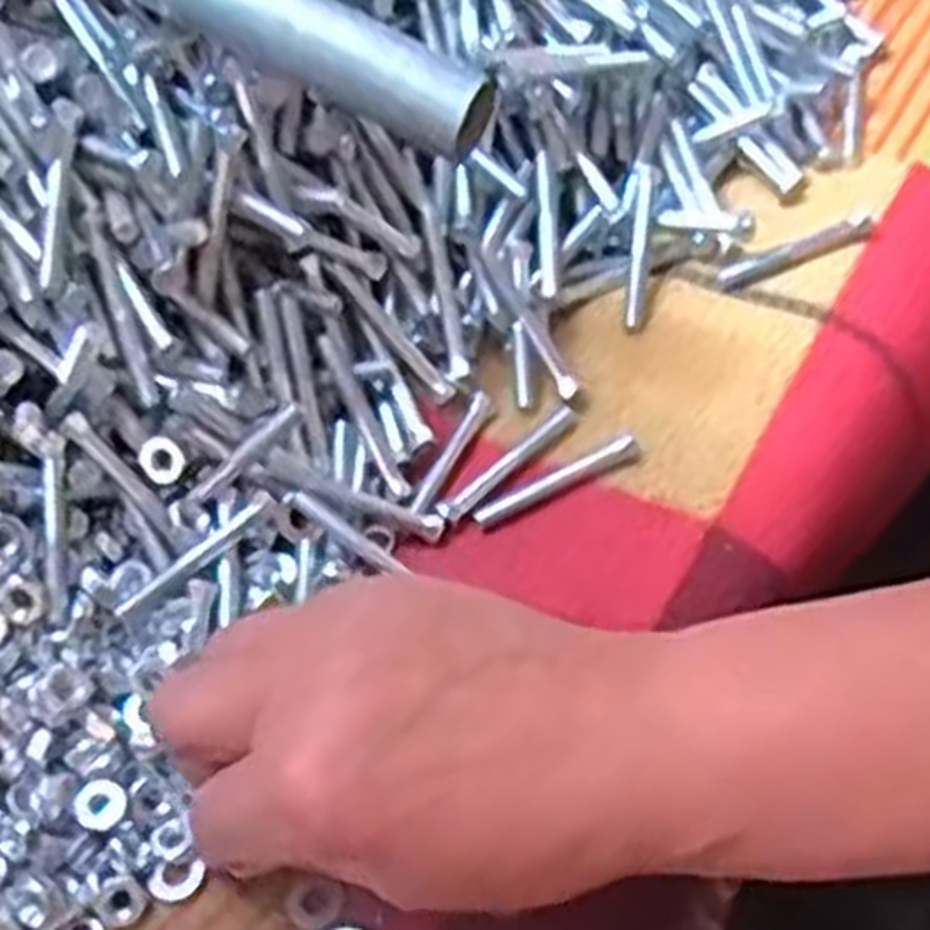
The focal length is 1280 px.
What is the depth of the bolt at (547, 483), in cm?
40.4
